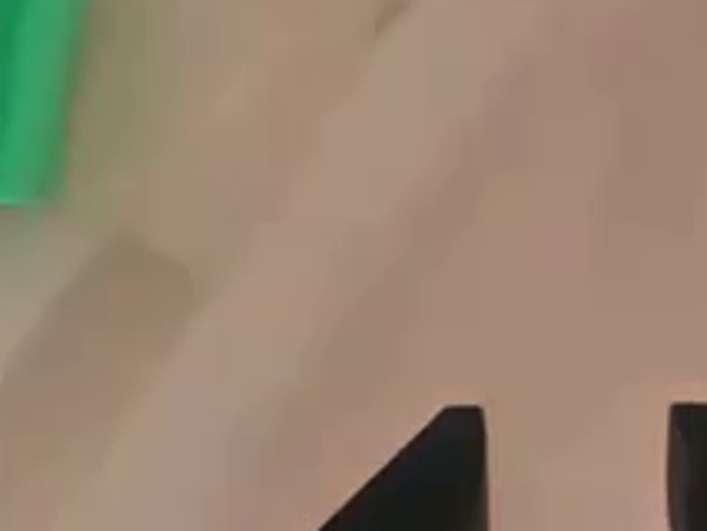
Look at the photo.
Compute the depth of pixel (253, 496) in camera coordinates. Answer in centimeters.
Pixel (253, 496) sits about 37.2 cm away.
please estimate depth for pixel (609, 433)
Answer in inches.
Its depth is about 14.2 in.
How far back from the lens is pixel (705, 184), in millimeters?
377 mm from the camera.
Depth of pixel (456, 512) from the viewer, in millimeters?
Its depth is about 78 mm.
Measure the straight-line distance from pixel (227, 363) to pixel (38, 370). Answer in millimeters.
Best guess: 68 mm.
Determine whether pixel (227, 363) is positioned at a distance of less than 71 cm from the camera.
Yes.
